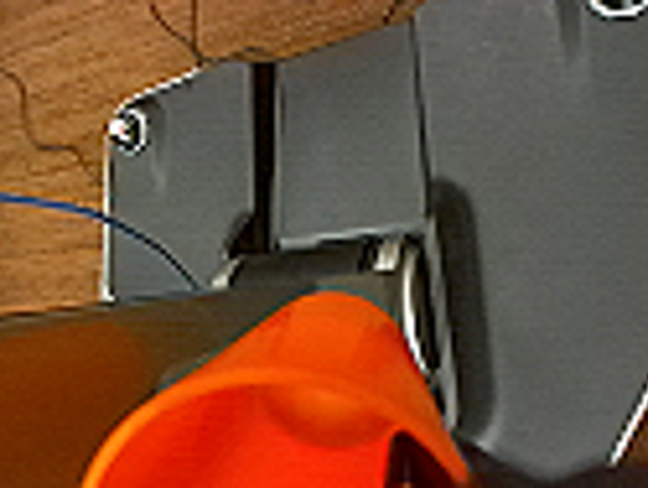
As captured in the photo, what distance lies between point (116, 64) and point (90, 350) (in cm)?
95.6

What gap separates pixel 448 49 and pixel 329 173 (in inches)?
6.77

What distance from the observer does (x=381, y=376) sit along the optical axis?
0.113 meters

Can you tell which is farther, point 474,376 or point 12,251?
point 12,251

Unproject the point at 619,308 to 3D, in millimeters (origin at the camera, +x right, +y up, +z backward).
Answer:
(220, -49, -333)

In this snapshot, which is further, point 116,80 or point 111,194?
point 116,80

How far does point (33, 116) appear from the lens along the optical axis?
1061mm

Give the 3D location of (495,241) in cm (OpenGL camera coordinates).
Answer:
(14.2, 0.2, -37.8)

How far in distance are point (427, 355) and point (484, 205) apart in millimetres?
138

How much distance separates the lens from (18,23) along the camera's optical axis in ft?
3.513

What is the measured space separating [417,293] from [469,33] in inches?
9.89

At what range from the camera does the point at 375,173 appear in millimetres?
479

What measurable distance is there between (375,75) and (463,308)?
275 mm

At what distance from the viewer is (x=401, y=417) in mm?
96

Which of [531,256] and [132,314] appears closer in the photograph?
[132,314]

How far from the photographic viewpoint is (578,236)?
354mm

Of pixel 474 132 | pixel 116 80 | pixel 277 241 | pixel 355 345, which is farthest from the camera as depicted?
pixel 116 80

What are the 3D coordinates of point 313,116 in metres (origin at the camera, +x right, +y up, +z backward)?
(-0.011, 0.144, -0.533)

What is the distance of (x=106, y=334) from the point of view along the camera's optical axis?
16.8 centimetres

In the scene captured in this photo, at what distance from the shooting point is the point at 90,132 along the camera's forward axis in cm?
97.7

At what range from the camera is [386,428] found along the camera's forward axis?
171 millimetres

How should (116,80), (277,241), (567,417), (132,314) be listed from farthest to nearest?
(116,80) > (277,241) > (567,417) > (132,314)

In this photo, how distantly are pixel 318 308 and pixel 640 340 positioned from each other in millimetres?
283
